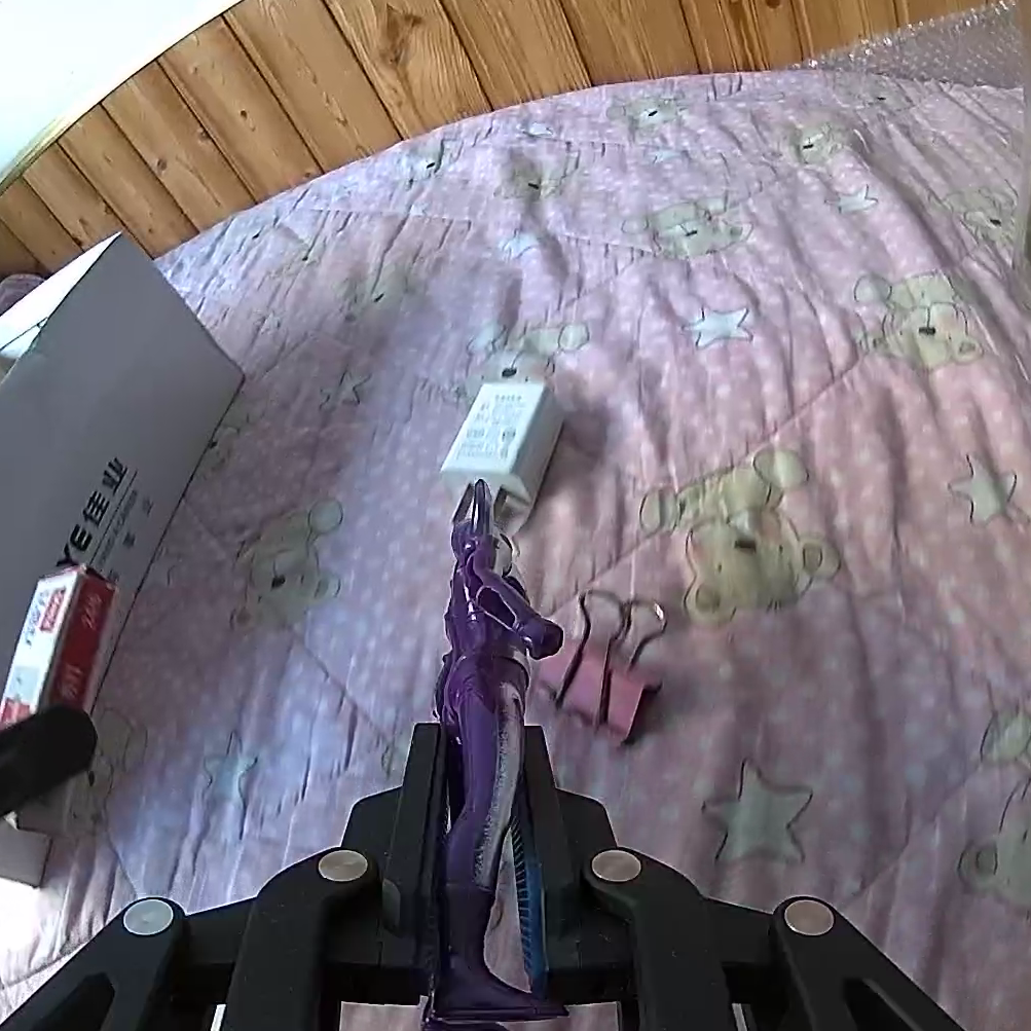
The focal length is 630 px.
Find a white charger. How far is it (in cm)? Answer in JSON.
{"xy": [504, 432], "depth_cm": 21.3}
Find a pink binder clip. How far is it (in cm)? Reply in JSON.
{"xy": [604, 680], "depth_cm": 17.4}
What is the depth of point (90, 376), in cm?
24.8
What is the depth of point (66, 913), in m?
0.203
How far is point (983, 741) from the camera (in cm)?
12.1
